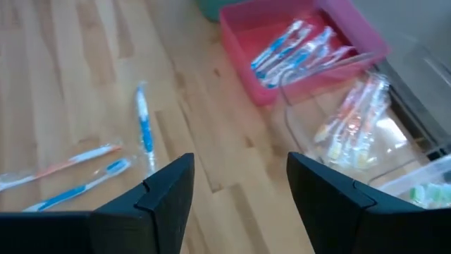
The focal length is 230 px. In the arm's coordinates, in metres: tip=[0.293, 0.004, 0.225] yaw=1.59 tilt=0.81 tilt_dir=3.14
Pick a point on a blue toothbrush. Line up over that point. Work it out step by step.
Blue toothbrush: at (118, 166)
Going straight down, the gripper lands at: (228, 212)
Offset right in the picture ≈ -0.159 m
Offset up in the picture ≈ 0.058 m
Picture right, in the arm's axes = (cos(yaw), sin(yaw)) = (cos(1.59), sin(1.59)) = (-0.019, 1.000)
Picture up, in the arm's axes = (-sin(yaw), cos(yaw)) = (-1.000, -0.019)
Move = offset right · picture right + offset up · picture up = -0.159 · (-0.019, 1.000) + 0.058 · (-1.000, -0.019) = (-0.055, -0.160) m
Target = tip + move = (0.293, 0.004) + (-0.055, -0.160) = (0.238, -0.156) m
Distance to move = √((-0.055)² + (-0.160)²) = 0.169 m
Lined up to begin with (within 0.02 m)? 0.169 ≥ 0.02, so no
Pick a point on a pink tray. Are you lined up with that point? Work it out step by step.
Pink tray: at (256, 20)
Going straight down, the gripper lands at: (228, 212)
Offset right in the picture ≈ 0.055 m
Offset up in the picture ≈ 0.355 m
Picture right, in the arm's axes = (cos(yaw), sin(yaw)) = (cos(1.59), sin(1.59)) = (-0.019, 1.000)
Picture up, in the arm's axes = (-sin(yaw), cos(yaw)) = (-1.000, -0.019)
Move = offset right · picture right + offset up · picture up = 0.055 · (-0.019, 1.000) + 0.355 · (-1.000, -0.019) = (-0.356, 0.048) m
Target = tip + move = (0.293, 0.004) + (-0.356, 0.048) = (-0.063, 0.052) m
Distance to move = √((-0.356)² + 0.048²) = 0.359 m
Lined up (within 0.02 m)? 0.359 ≥ 0.02, so no
